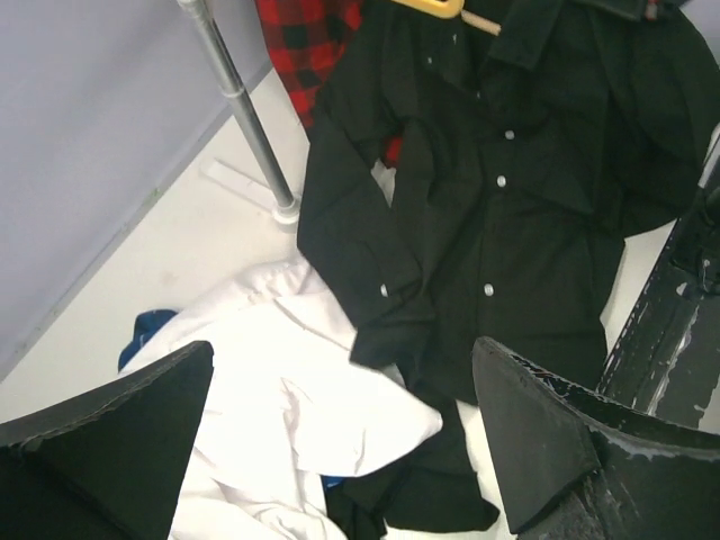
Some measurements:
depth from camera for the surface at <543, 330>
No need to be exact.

514 mm

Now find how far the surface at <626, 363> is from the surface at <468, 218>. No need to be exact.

264 mm

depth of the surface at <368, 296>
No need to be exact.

525 mm

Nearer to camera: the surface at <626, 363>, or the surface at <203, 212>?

the surface at <626, 363>

